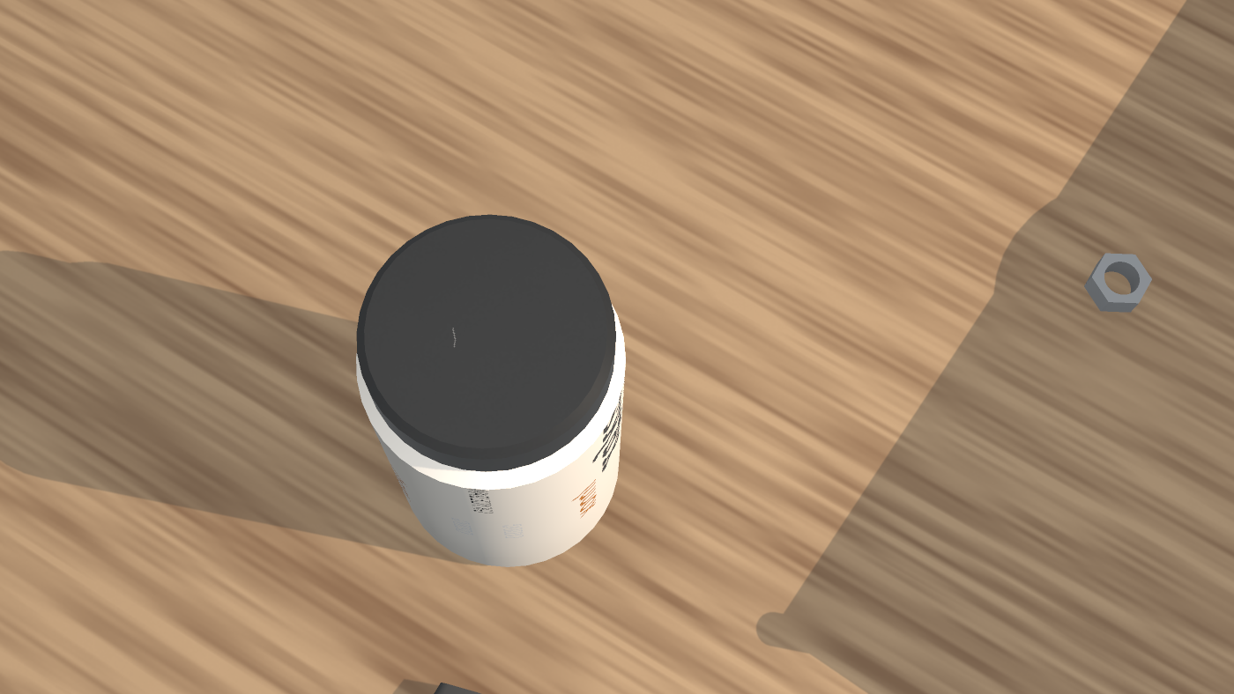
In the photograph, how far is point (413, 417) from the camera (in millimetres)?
357

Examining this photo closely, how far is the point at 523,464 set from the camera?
1.199 feet

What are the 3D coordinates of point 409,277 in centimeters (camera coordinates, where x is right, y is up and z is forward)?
(-4.7, 1.6, 36.7)

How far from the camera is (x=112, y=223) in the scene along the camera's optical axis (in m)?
0.501

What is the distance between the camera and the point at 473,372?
360 mm

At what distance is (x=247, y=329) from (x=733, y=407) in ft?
0.492

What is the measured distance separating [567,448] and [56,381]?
0.193m

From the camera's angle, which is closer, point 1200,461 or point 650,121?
point 1200,461

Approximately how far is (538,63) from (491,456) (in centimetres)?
20.2

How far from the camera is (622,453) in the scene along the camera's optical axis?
1.573 feet

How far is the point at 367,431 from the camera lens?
0.481m

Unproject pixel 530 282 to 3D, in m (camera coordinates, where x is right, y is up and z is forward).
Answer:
(-0.020, 0.015, 0.367)

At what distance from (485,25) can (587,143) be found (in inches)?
2.13

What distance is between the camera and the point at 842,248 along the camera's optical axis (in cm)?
50.2

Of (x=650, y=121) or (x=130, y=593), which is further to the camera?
(x=650, y=121)

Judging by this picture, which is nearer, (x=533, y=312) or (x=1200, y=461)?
(x=533, y=312)

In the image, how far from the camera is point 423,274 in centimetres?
36.8
